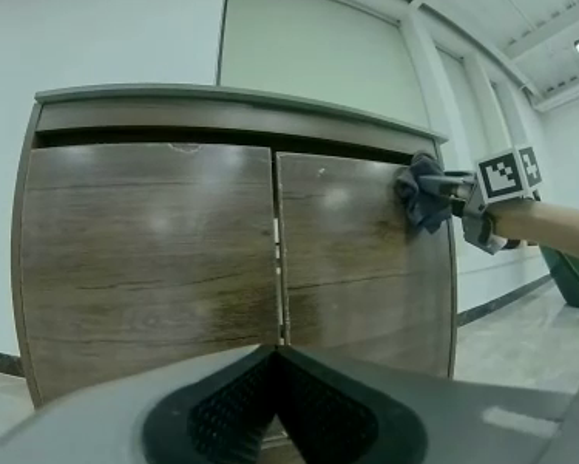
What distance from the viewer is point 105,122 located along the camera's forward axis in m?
0.247

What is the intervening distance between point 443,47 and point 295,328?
9.856 ft

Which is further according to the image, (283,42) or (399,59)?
(399,59)

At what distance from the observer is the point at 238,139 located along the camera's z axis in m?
0.321

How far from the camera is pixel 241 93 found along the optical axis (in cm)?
31.0

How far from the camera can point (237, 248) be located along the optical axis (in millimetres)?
303

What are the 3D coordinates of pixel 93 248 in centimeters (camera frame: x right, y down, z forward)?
(-24.6, 2.1, 23.5)

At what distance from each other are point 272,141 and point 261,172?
0.184ft

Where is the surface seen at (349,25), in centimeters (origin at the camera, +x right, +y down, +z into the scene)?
(48.2, -154.4, 139.2)

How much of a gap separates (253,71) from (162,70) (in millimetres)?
496

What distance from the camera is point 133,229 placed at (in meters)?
0.256

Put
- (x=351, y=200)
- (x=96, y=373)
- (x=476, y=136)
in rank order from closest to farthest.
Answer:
(x=96, y=373)
(x=351, y=200)
(x=476, y=136)

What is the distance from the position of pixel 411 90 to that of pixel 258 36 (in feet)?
3.808

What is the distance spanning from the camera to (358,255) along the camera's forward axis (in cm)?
36.2

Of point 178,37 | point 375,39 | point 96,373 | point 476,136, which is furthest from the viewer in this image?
point 476,136

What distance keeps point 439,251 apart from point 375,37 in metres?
1.910

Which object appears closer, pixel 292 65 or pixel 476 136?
pixel 292 65

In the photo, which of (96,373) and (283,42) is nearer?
(96,373)

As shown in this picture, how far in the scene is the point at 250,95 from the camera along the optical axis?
0.315m

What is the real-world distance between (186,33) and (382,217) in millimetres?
1195

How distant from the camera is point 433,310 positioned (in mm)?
410

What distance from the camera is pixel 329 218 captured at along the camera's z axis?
1.152 ft

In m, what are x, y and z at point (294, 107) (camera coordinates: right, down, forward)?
(0.010, -0.200, 0.348)
